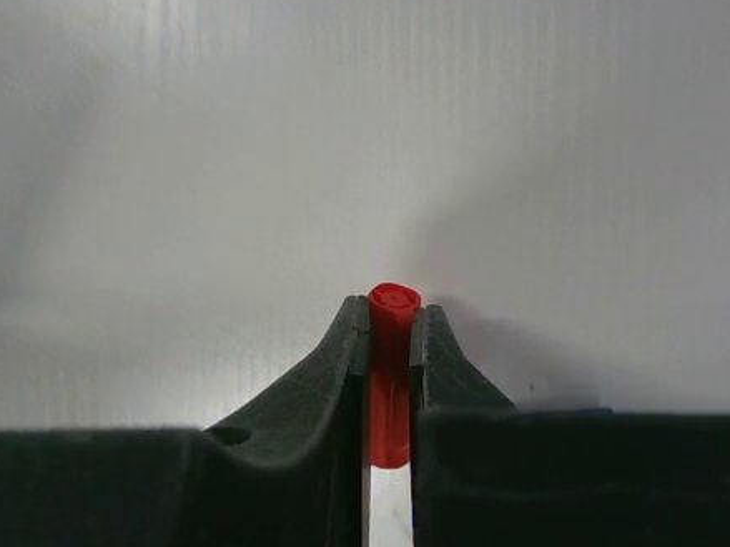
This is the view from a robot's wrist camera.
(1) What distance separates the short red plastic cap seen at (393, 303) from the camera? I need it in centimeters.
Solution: Close to 14.9 centimeters.
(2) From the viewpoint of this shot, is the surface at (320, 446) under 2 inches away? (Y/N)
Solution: N
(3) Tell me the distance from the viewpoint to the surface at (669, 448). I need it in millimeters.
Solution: Estimated at 33 millimeters.
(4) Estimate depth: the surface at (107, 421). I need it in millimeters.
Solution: Around 195 millimeters.
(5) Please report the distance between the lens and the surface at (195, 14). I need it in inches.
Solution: I'd estimate 6.7 inches.
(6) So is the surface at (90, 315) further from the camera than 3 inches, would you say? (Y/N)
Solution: Y
